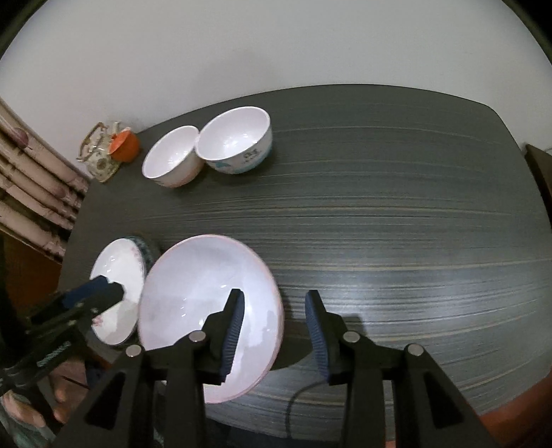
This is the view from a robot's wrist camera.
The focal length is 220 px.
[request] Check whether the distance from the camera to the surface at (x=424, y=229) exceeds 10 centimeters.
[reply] Yes
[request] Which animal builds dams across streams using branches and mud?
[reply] Beavers build dams across streams using branches and mud.
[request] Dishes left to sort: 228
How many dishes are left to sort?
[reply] 228 dishes
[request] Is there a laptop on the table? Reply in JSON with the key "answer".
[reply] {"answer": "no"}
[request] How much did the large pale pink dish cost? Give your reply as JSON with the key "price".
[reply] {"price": "can't tell from the photo"}
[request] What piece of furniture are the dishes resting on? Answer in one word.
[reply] Table
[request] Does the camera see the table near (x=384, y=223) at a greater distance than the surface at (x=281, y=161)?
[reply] No
